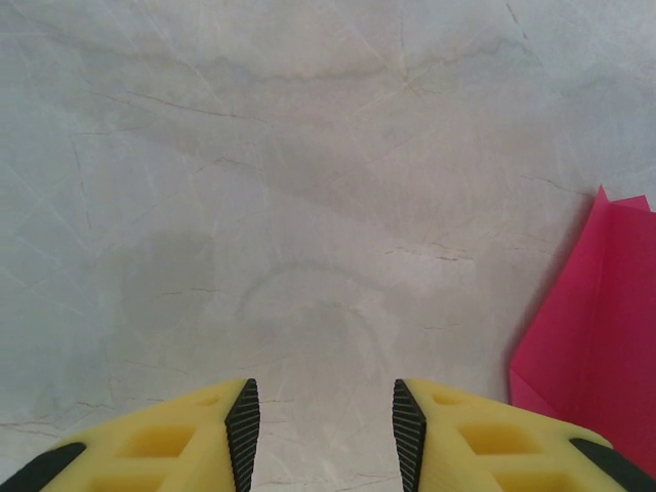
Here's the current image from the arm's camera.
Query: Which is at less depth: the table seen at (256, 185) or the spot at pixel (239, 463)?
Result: Of the table seen at (256, 185) and the spot at pixel (239, 463), the camera is closer to the spot at pixel (239, 463).
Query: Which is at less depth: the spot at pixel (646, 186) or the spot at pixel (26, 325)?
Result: Of the spot at pixel (646, 186) and the spot at pixel (26, 325), the camera is closer to the spot at pixel (26, 325).
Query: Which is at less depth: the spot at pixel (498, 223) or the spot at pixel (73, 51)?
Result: Of the spot at pixel (498, 223) and the spot at pixel (73, 51), the camera is closer to the spot at pixel (73, 51).
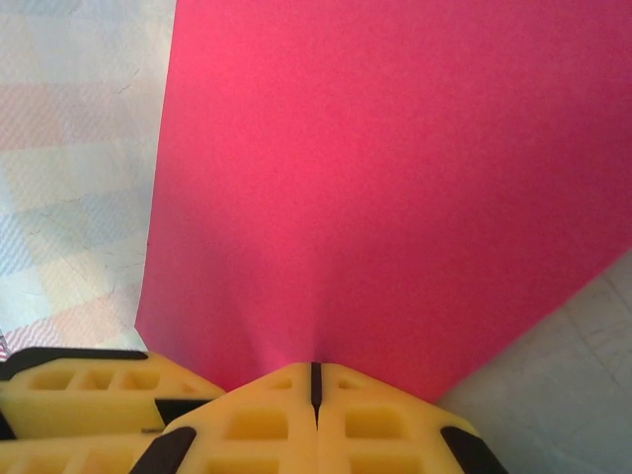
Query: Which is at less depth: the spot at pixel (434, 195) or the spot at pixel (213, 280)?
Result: Of the spot at pixel (434, 195) and the spot at pixel (213, 280), the camera is closer to the spot at pixel (434, 195).
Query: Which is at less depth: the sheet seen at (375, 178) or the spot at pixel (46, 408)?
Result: Of the sheet seen at (375, 178) and the spot at pixel (46, 408), the camera is closer to the sheet seen at (375, 178).
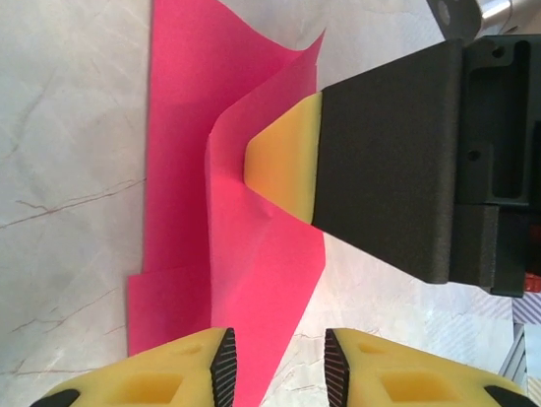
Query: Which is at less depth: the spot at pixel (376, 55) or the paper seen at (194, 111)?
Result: Of the spot at pixel (376, 55) and the paper seen at (194, 111), the camera is closer to the paper seen at (194, 111).
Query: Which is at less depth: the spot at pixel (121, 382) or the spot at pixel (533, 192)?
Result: Of the spot at pixel (121, 382) and the spot at pixel (533, 192), the camera is closer to the spot at pixel (121, 382).
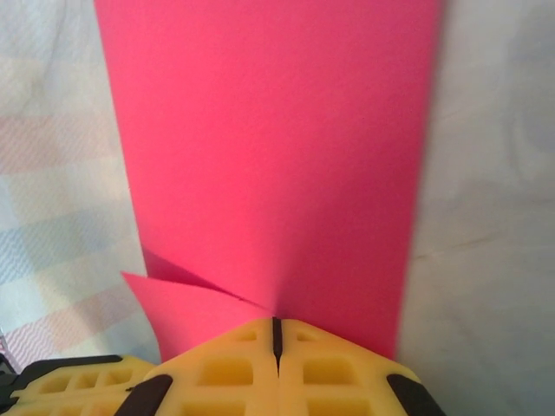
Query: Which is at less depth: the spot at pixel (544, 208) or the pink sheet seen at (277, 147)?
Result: Of the spot at pixel (544, 208) and the pink sheet seen at (277, 147), the camera is closer to the spot at pixel (544, 208).
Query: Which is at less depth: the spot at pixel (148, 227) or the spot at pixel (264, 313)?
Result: Of the spot at pixel (148, 227) and the spot at pixel (264, 313), the camera is closer to the spot at pixel (264, 313).
